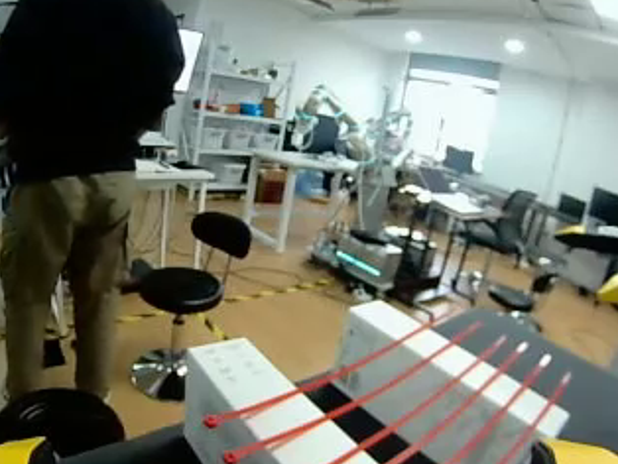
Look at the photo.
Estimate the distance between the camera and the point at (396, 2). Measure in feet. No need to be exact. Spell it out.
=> Thirteen feet
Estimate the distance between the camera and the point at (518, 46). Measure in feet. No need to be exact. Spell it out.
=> Thirteen feet
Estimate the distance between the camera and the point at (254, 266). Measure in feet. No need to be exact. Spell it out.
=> Ten feet
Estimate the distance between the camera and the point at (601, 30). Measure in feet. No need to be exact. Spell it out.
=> Nine feet
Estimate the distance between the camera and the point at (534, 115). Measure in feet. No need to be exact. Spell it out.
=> Sixteen feet
